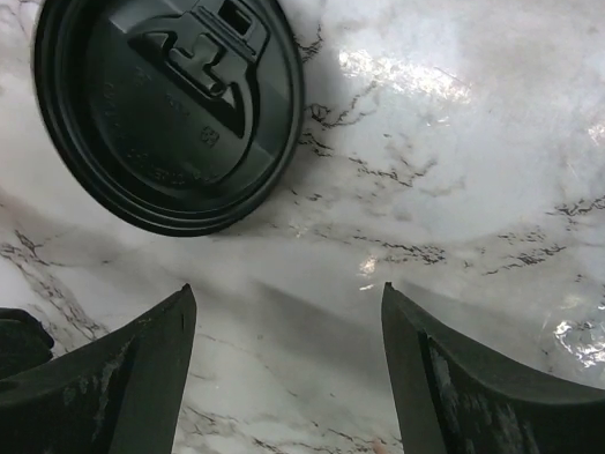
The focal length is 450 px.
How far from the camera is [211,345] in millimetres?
190

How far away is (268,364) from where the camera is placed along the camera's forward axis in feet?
0.60

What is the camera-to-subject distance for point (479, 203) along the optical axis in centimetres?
14.5

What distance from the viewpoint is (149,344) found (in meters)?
0.11

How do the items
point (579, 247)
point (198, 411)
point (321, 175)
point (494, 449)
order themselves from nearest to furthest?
1. point (494, 449)
2. point (579, 247)
3. point (321, 175)
4. point (198, 411)

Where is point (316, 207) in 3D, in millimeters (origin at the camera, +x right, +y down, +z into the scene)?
(5, -7, 164)

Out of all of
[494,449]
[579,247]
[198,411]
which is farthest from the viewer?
[198,411]

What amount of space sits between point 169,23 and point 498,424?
15.0cm

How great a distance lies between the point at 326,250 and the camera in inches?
6.52

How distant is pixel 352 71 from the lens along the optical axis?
15.2cm

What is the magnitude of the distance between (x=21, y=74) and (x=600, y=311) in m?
0.24

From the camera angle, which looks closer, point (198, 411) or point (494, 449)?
point (494, 449)

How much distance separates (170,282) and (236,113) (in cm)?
7.9

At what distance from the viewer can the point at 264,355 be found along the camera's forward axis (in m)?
0.18

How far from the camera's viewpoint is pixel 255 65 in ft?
0.50

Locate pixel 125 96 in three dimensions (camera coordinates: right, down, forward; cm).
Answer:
(-6.2, -4.6, 16.1)

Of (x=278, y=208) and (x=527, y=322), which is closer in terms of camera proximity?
(x=527, y=322)

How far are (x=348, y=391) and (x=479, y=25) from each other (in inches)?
5.24

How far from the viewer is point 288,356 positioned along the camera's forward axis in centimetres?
17.8

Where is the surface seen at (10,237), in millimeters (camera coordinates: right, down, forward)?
(-143, 5, 222)

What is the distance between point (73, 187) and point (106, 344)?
0.13m

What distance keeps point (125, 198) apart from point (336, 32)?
9.3 cm

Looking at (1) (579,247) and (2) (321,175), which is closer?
(1) (579,247)
